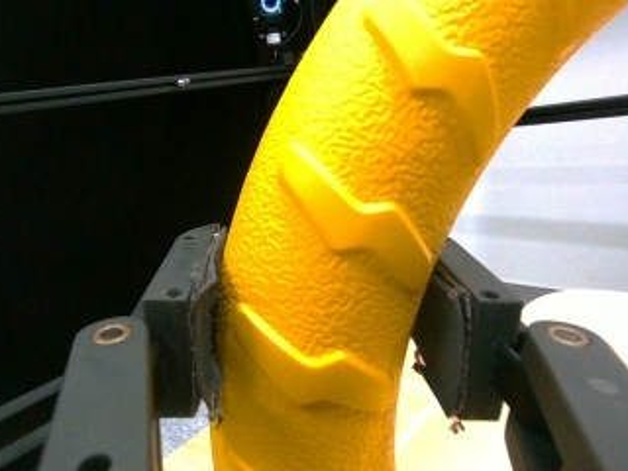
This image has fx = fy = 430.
Does the spot at x=95, y=104 lie beyond 2 metres of the camera? (Y/N)
N

Give me the range from the camera to the spot at x=256, y=395.
~0.078 metres

Depth to the spot at x=532, y=216, please.
~1.652 metres

Tell me how far it is between the spot at x=205, y=85 and the spot at x=95, y=104.
~0.277 metres

What's the depth of the spot at x=464, y=371 in this frame?
~0.076 metres

Depth to the spot at x=621, y=73, please.
~1.342 metres

depth of the spot at x=205, y=85
~1.079 metres

